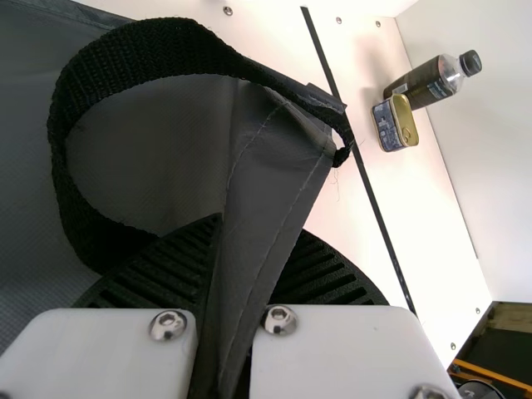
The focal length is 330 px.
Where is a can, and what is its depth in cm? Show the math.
Pixel: (392, 115)
Edge pixels: (388, 99), (401, 149)
Size in the image = sqrt((401 - 388)^2 + (149 - 99)^2) = 52 px
True size ≈ 9.6 cm
Depth = focal length * true size / size in the image = 330 * 9.6 / 52 = 60.9 cm
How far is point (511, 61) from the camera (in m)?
0.625
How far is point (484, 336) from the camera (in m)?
1.872
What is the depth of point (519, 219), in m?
0.689
